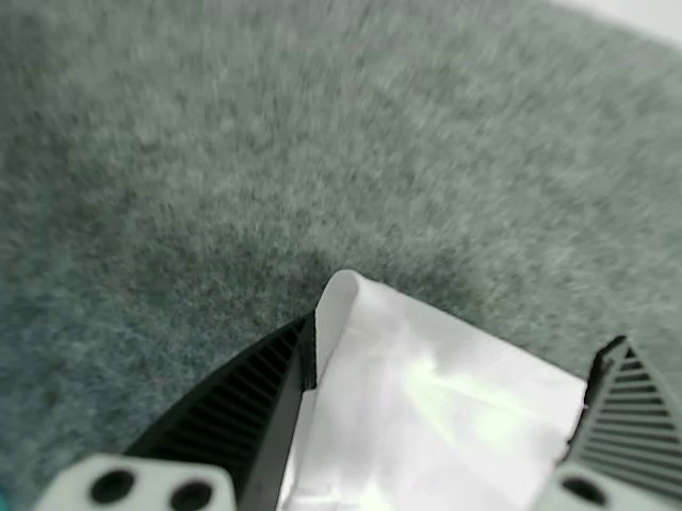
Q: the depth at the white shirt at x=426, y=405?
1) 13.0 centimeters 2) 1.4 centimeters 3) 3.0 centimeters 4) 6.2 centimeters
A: 1)
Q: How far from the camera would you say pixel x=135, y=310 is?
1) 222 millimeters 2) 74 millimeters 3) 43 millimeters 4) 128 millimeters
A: 4)
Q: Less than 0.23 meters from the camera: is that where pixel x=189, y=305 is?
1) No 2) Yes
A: 2)
